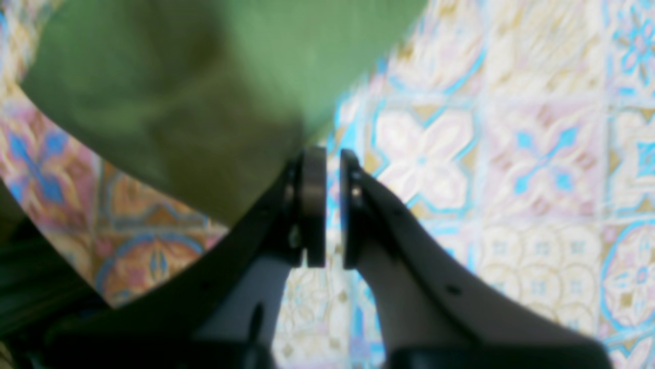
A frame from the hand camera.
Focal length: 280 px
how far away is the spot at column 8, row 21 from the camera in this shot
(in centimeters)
18.8 cm
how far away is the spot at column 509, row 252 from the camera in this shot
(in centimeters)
19.8 cm
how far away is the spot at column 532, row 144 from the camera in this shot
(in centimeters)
19.9 cm
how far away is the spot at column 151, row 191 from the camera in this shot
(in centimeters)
19.3 cm
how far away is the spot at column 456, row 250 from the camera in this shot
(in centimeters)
19.7 cm
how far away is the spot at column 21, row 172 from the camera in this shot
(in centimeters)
19.2 cm
